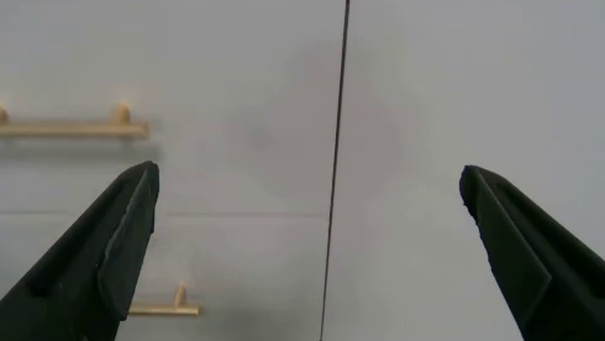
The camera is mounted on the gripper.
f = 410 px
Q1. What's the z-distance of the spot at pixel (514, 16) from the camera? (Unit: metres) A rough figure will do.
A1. 0.27

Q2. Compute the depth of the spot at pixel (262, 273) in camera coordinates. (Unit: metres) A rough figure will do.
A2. 0.44

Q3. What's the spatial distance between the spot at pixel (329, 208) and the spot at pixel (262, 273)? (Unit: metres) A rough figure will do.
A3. 0.12

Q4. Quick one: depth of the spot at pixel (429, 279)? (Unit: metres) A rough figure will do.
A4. 0.45

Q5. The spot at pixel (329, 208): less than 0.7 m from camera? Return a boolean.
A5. True

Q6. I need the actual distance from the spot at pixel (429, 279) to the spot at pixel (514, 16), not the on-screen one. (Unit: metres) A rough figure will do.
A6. 0.29

